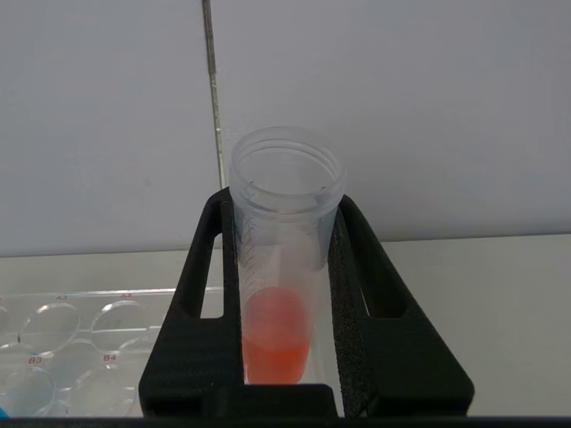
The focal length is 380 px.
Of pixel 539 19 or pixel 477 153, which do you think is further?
pixel 477 153

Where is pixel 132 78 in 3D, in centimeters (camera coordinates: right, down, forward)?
(-9.8, -8.6, 23.5)

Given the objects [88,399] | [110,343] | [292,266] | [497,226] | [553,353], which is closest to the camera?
[292,266]

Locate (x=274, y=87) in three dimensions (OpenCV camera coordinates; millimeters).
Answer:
(-8, -84, 253)

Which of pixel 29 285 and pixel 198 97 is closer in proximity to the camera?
pixel 198 97

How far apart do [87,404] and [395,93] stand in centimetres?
28.7

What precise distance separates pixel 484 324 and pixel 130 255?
0.969 ft

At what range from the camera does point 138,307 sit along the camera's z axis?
0.286 metres

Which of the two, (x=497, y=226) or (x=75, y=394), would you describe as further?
(x=497, y=226)

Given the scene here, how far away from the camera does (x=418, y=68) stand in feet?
0.848

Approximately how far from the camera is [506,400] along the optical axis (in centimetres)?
26.3

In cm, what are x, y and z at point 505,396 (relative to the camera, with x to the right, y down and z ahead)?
(14.3, 12.0, 26.6)

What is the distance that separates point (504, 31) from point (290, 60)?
0.437 ft

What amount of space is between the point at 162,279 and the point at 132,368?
0.261 ft

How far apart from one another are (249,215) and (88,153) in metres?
0.212

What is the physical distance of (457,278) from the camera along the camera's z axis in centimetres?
34.2

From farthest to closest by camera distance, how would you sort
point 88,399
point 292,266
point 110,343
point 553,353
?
point 553,353 → point 110,343 → point 88,399 → point 292,266

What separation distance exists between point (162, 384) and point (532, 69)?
30.4 centimetres

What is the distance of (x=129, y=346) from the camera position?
0.260m

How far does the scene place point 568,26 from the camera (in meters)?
0.253

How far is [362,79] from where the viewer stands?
0.850ft

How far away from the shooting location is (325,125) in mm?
279

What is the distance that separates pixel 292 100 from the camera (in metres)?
0.262
